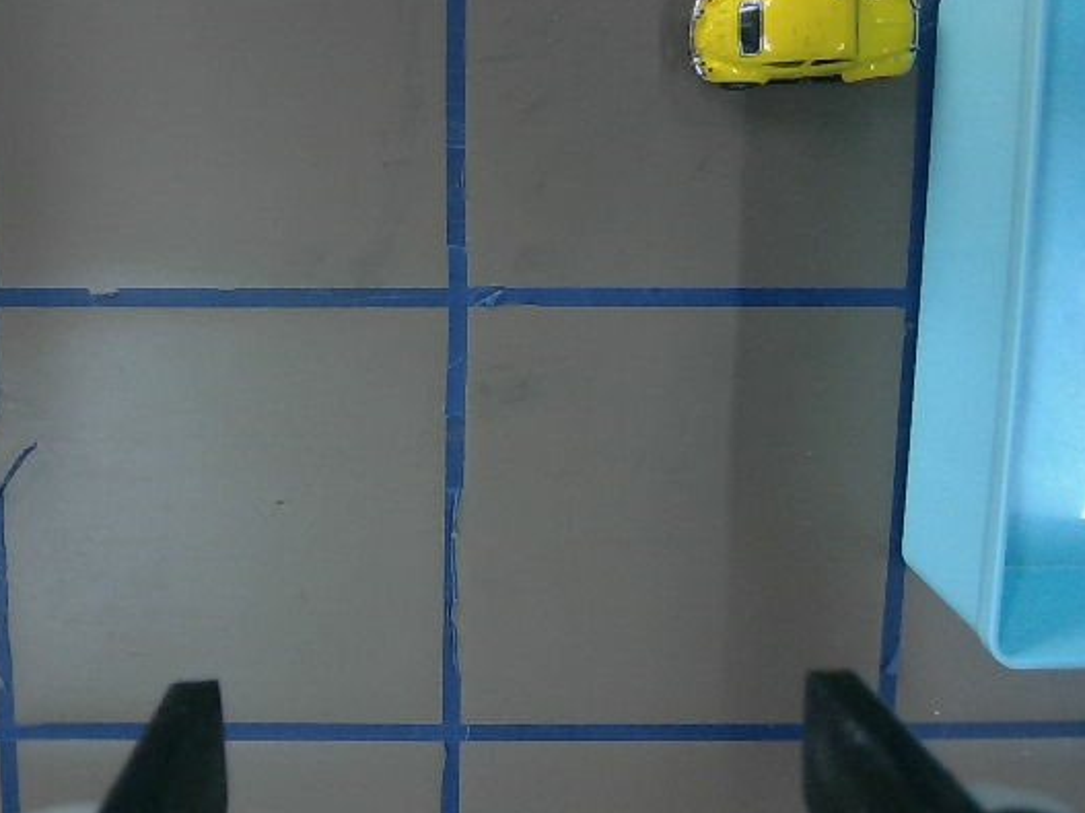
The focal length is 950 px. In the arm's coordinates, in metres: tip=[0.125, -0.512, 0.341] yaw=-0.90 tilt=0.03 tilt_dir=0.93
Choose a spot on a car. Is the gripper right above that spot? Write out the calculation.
Car: pixel (758, 33)
Where the gripper would land: (467, 420)
Offset right in the picture ≈ 0.140 m
Offset up in the picture ≈ 0.188 m
Picture right, in the arm's axes = (cos(yaw), sin(yaw)) = (cos(-0.90), sin(-0.90)) = (0.622, -0.783)
Picture up, in the arm's axes = (-sin(yaw), cos(yaw)) = (0.783, 0.622)
Move = offset right · picture right + offset up · picture up = 0.140 · (0.622, -0.783) + 0.188 · (0.783, 0.622) = (0.234, 0.007) m
Goal = tip + move = (0.125, -0.512) + (0.234, 0.007) = (0.359, -0.505) m
Length of the move = √(0.234² + 0.007²) = 0.234 m
Lined up (within 0.02 m)? 0.234 ≥ 0.02, so no
